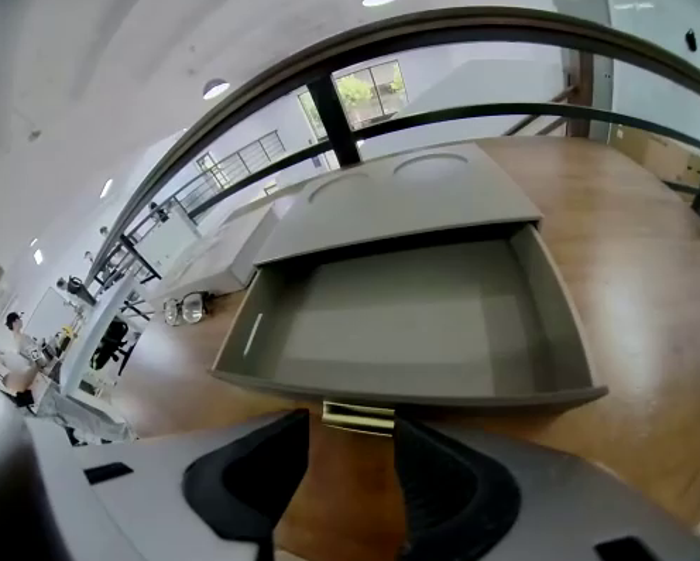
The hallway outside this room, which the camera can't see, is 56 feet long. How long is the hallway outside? 56 feet
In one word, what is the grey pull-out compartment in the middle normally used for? Storage
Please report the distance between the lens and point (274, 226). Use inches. Maybe 14.1 inches.
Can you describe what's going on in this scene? A small grey drawer unit sits on a wooden surface with its drawer pulled open and empty, and two dark gripper fingers are near its gold-coloured handle. Behind it are a dark railing and windows with greenery outside. On the left, a person and some equipment can be seen in a bright white room.
